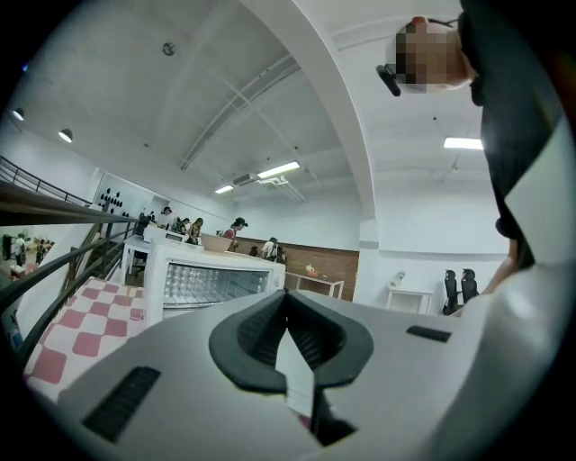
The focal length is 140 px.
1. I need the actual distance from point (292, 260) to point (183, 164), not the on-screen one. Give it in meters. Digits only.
5.271
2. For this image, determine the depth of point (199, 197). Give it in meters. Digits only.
5.004
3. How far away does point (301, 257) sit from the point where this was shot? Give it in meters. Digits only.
3.733
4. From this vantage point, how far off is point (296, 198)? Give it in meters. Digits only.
4.038
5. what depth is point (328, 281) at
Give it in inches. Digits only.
93.6
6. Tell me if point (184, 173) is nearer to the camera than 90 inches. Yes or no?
no
